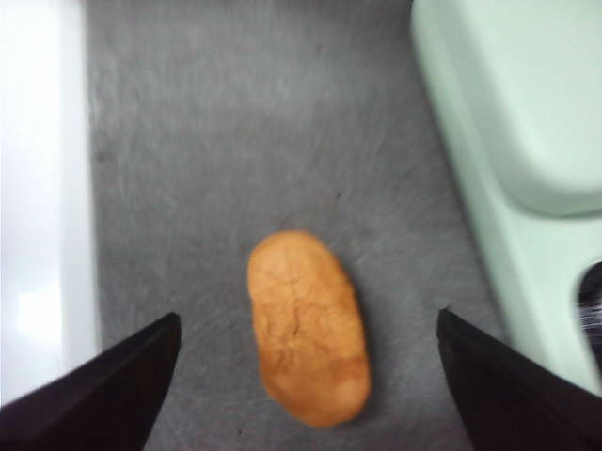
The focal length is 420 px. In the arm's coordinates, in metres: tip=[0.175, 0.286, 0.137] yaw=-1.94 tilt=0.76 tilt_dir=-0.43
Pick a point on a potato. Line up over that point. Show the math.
Potato: pixel (307, 349)
Going straight down, the gripper lands at: (298, 349)
Error right in the image ≈ 0.004 m
Error up in the image ≈ 0.001 m
Image right, in the arm's axes = (cos(yaw), sin(yaw)) = (cos(-1.94), sin(-1.94)) = (-0.361, -0.933)
Image up, in the arm's axes = (-sin(yaw), cos(yaw)) = (0.933, -0.361)
Move = error right · image right + error up · image up = 0.004 · (-0.361, -0.933) + 0.001 · (0.933, -0.361) = (-0.001, -0.004) m
Target = tip + move = (0.175, 0.286) + (-0.001, -0.004) = (0.174, 0.282) m
Distance to move = √((-0.001)² + (-0.004)²) = 0.004 m
Already lined up (within 0.02 m)? 0.004 < 0.02, so yes
